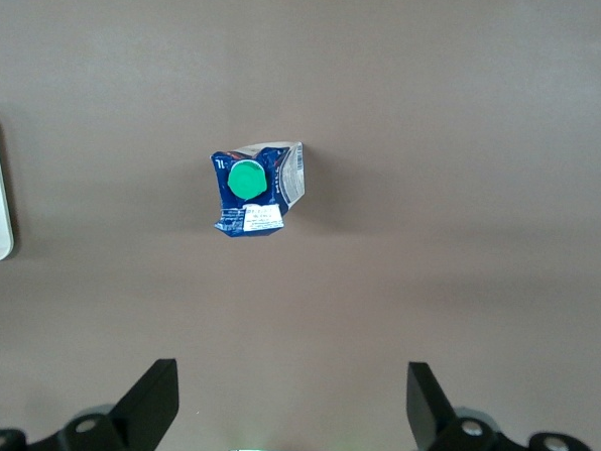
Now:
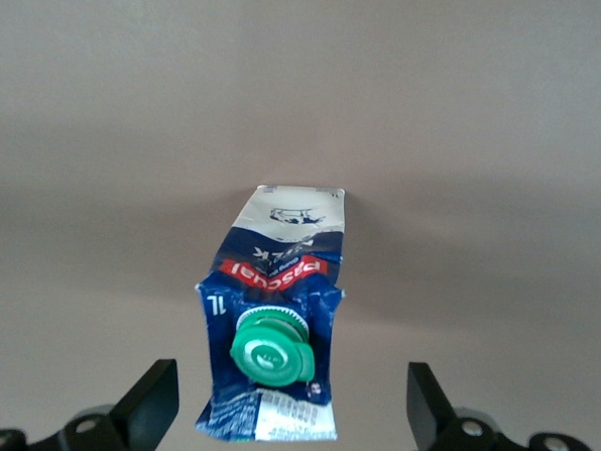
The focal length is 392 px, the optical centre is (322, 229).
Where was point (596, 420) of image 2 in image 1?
[508, 293]
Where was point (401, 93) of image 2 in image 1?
[328, 75]
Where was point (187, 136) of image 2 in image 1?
[199, 119]
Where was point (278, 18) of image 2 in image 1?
[247, 40]
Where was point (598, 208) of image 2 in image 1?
[469, 134]
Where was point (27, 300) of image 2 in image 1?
[101, 245]
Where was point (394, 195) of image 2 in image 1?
[334, 141]
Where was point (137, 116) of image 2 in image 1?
[167, 110]
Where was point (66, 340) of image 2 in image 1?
[127, 273]
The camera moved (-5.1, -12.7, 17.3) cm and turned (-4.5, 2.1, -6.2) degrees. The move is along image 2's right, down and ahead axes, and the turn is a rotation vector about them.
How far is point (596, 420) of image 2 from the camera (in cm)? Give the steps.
Same point in image 1: (508, 293)
Lens distortion: small
Without the rotation = (508, 293) rotated by (4.5, -2.1, 6.2) degrees = (483, 279)
Shift in y = 279 - 420 = -141 px
Pixels from centre = 279 - 229 = 50 px
Depth = (focal length * move down - pixels from centre * move ahead) / shift = (392 * (-12.7) - 50 * 17.3) / (-141) = (-4978.4 - 865) / (-141) = -5843.4 / (-141) = 41.4 cm
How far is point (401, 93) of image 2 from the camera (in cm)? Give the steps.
Same point in image 1: (328, 75)
Lens distortion: small
Without the rotation = (328, 75) rotated by (4.5, -2.1, 6.2) degrees = (332, 39)
Shift in x = 332 - 401 = -69 px
Pixels from centre = 332 - 322 = 10 px
Depth = (focal length * move right - pixels from centre * move ahead) / shift = (392 * (-5.1) - 10 * 17.3) / (-69) = (-1999.2 - 173) / (-69) = -2172.2 / (-69) = 31.5 cm
